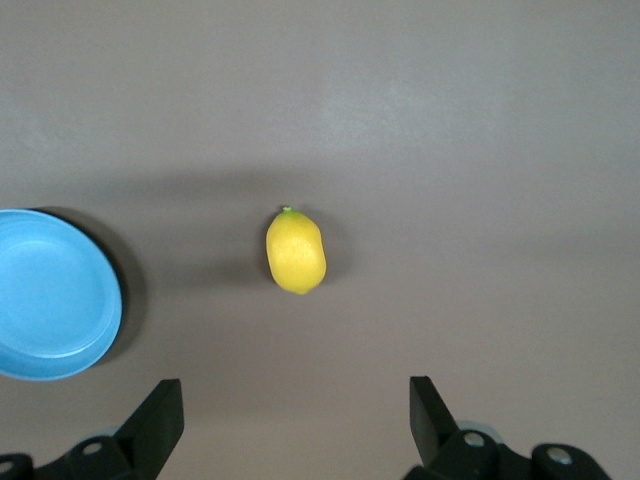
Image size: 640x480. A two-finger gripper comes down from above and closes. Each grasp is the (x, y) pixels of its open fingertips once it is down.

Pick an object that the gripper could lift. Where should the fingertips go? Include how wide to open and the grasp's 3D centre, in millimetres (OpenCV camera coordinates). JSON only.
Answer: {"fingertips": [[260, 256], [332, 243]], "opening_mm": 78, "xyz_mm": [-27, 9, 411]}

